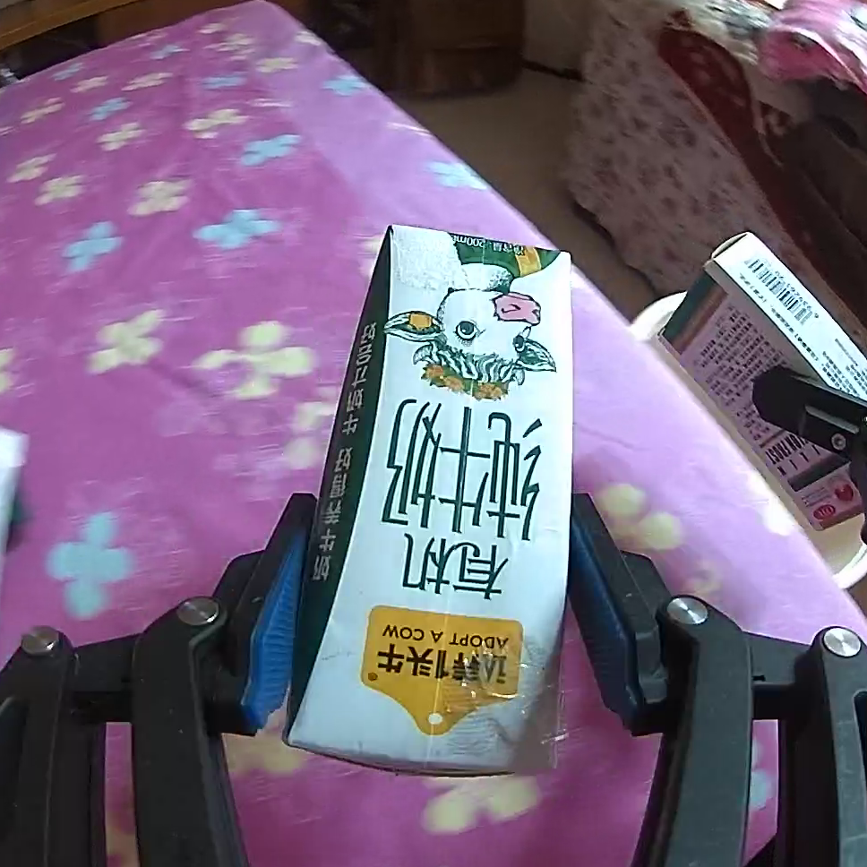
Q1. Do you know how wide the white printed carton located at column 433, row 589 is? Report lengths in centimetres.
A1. That'd be about 4.6cm.

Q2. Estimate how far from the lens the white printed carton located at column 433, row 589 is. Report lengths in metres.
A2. The camera is 0.089m from the white printed carton located at column 433, row 589.

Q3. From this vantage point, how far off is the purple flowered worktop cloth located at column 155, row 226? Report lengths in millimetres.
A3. The purple flowered worktop cloth located at column 155, row 226 sits about 290mm away.

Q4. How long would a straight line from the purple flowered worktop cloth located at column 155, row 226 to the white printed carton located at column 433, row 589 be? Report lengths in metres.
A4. Roughly 0.287m.

